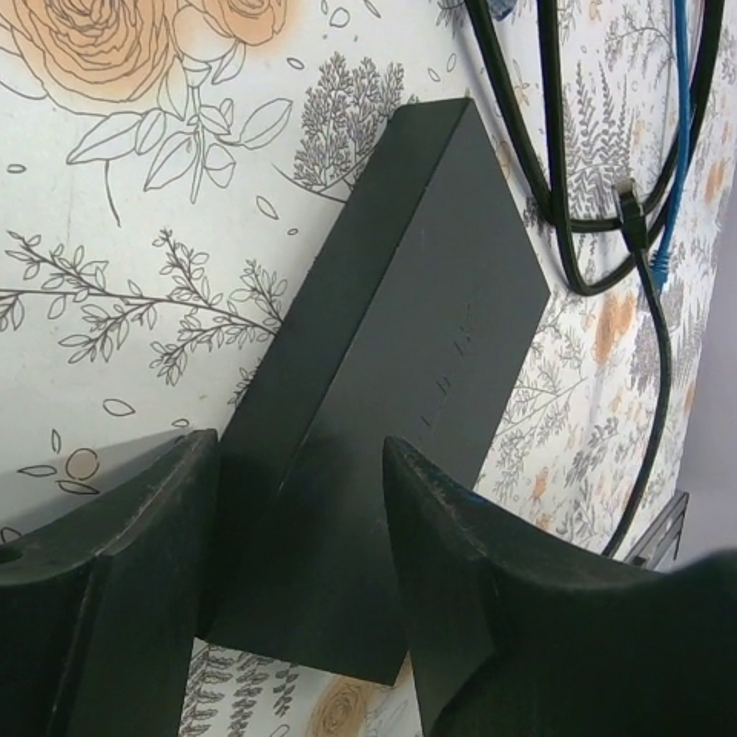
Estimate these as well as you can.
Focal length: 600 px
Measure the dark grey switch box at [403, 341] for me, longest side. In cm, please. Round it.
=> about 16cm
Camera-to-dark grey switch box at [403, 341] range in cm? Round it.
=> about 16cm
